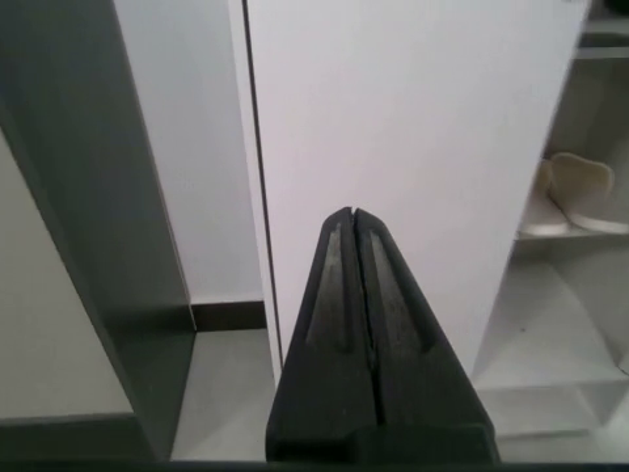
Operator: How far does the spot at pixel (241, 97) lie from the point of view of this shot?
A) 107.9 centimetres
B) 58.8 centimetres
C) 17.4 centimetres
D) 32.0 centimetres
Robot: D
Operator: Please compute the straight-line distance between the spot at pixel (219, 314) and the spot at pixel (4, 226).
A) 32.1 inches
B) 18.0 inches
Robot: B
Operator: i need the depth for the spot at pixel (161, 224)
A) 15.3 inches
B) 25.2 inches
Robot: B
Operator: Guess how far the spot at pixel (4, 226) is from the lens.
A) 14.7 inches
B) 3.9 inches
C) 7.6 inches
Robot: A
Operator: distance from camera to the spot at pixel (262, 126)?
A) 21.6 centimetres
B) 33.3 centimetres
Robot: B
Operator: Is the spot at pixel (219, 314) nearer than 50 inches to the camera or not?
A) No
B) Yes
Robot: B
